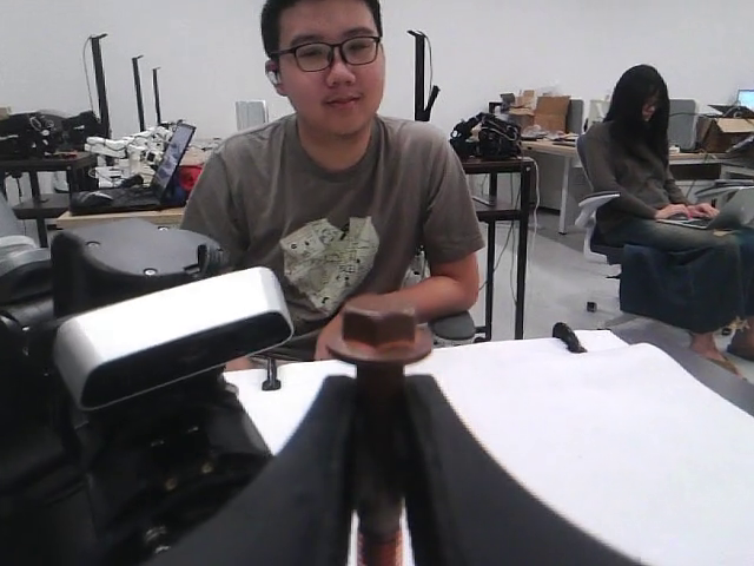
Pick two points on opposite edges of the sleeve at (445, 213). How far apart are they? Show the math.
Physical size ~ 15.5 cm
Edges: (430, 158), (458, 260)
Size in pixels = sqrt((458 - 430)**2 + (260 - 158)**2) = 106 px
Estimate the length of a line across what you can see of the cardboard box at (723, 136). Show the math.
Physical size ~ 20.0 cm
Edges: (723, 152), (725, 118)
Size in pixels = sqrt((725 - 723)**2 + (152 - 118)**2) = 34 px
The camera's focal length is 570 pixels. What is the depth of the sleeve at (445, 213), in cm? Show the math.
Distance = focal length * physical size / size in pixels = 570 * 15.5 / 106 = 83.3 cm
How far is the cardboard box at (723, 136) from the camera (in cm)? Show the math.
Distance = focal length * physical size / size in pixels = 570 * 20.0 / 34 = 335.3 cm
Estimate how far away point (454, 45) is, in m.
4.198
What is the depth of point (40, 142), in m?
2.478
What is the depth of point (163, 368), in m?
0.189
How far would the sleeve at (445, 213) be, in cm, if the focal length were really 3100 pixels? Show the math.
Distance = focal length * physical size / size in pixels = 3100 * 15.5 / 106 = 453.3 cm
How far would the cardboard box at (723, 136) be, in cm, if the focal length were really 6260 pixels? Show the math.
Distance = focal length * physical size / size in pixels = 6260 * 20.0 / 34 = 3682.4 cm
